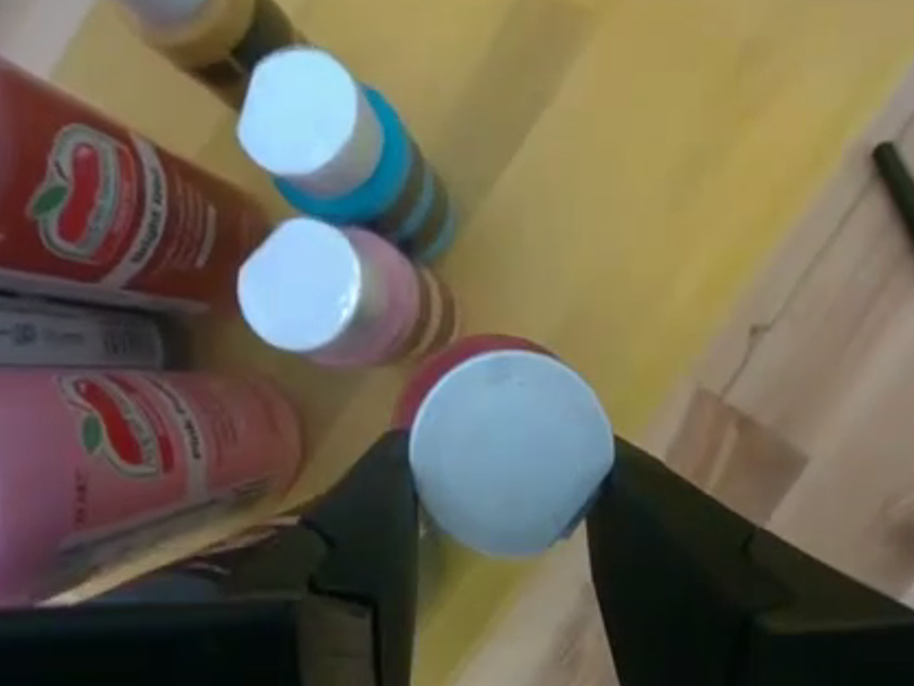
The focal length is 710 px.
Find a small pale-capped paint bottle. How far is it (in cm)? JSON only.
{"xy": [504, 449], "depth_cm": 9.3}
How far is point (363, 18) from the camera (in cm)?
25.0
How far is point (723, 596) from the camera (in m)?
0.062
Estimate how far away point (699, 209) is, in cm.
22.8
